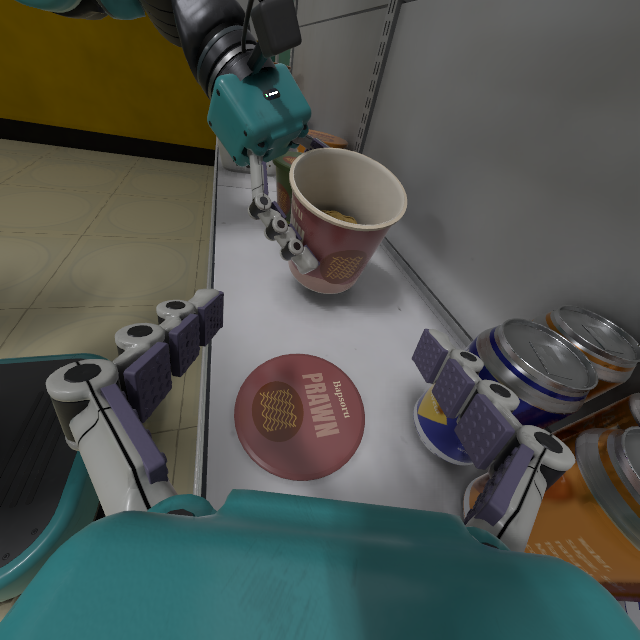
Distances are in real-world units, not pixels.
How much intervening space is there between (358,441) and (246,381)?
110 mm

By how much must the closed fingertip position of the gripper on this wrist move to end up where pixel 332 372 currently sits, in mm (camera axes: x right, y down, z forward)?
(10, 49, 104)

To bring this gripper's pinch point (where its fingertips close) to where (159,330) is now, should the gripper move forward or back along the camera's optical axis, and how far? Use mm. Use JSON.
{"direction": "back", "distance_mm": 55}

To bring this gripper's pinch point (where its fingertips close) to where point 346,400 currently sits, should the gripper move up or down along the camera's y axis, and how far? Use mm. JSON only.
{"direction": "down", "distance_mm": 71}

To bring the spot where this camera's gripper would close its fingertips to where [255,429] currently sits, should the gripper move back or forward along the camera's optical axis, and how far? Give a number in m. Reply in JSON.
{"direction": "forward", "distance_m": 0.052}

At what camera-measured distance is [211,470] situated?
0.179m

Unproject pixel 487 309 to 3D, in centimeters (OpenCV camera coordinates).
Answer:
(19.6, -1.2, 29.5)

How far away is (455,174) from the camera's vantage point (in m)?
0.328

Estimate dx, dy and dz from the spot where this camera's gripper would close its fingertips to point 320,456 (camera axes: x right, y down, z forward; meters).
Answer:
(-0.002, 0.102, 0.047)

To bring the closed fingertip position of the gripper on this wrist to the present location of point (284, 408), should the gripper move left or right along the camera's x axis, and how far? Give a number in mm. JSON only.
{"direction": "left", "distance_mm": 33}

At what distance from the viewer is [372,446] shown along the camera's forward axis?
8.35 inches

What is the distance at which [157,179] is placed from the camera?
2118mm

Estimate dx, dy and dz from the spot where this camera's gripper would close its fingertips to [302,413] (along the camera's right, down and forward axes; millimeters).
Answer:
(-17, 77, 68)

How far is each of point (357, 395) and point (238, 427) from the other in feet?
0.358

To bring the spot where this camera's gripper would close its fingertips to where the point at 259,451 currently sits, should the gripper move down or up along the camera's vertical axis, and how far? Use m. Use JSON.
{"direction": "down", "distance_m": 0.095}

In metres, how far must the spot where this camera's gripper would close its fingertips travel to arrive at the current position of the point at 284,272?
0.232

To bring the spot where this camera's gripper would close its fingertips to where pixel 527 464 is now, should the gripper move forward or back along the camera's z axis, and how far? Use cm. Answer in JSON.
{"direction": "back", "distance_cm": 7.6}

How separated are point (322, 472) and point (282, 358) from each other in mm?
107

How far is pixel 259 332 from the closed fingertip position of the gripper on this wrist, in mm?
144

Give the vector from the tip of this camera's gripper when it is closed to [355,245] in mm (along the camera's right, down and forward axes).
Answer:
(30, -72, 81)
